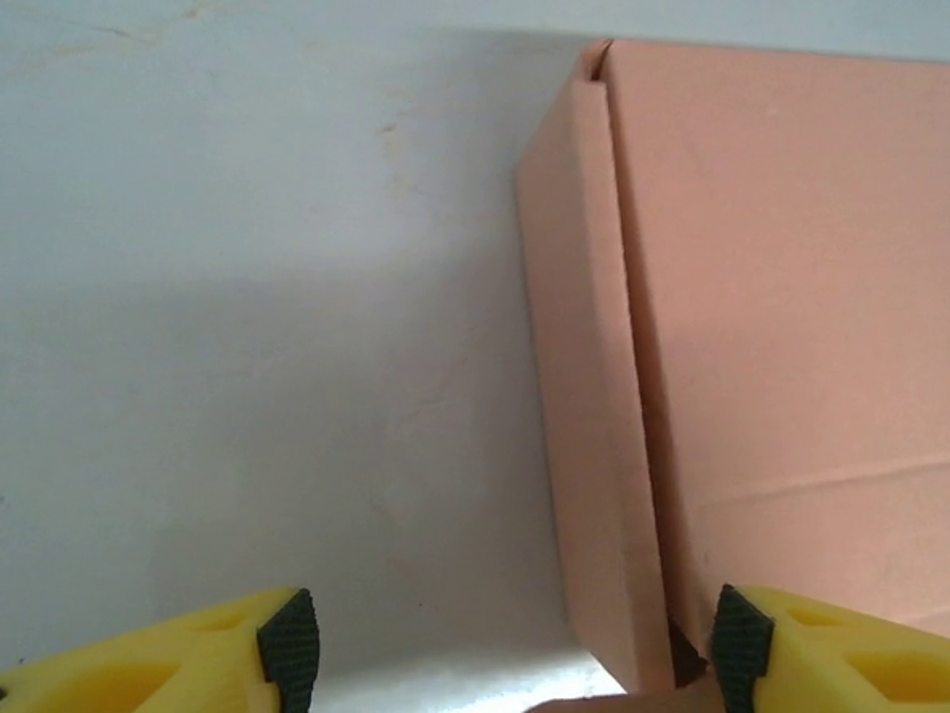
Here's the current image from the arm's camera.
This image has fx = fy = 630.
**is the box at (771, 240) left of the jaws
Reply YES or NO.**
NO

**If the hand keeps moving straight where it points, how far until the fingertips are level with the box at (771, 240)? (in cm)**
Ignoring sideways offset, the box at (771, 240) is ahead of the fingertips along the gripper's axis by 3.3 cm.

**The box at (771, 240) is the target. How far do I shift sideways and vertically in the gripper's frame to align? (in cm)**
The in-plane displacement from the gripper axis to the box at (771, 240) amounts to 4.1 cm to the right and 4.9 cm up.

